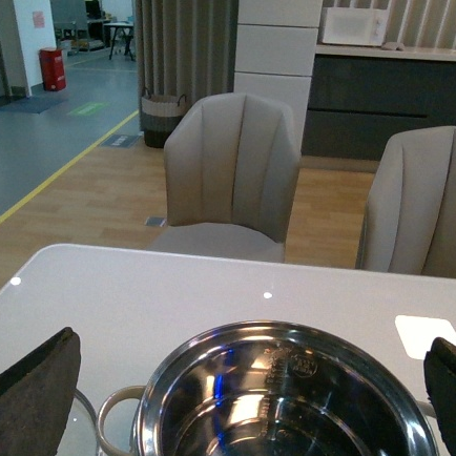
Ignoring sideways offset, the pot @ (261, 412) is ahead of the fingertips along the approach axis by 9 inches.
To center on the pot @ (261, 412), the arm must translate right.
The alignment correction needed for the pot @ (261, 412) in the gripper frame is 2 inches to the right and 11 inches down.
